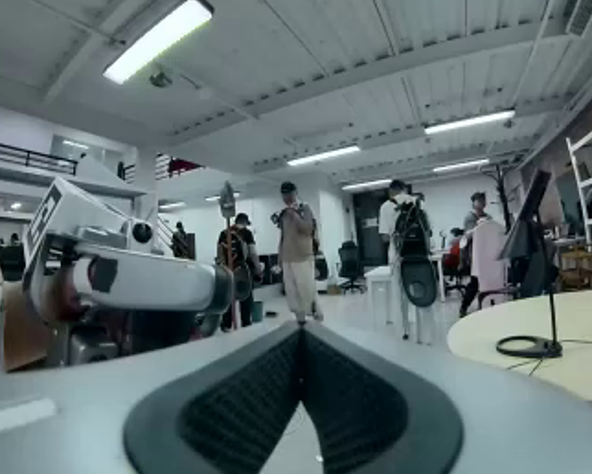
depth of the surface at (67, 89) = 223.3 cm
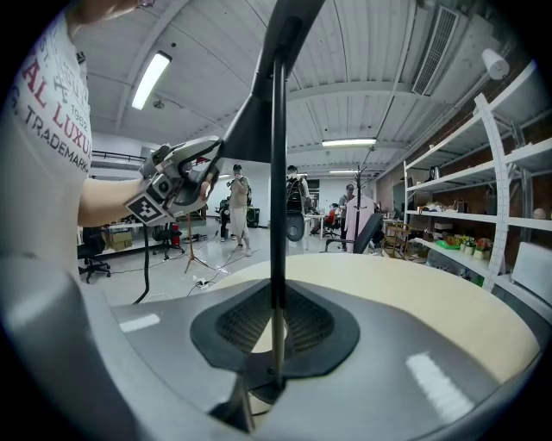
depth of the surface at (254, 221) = 497.7 cm
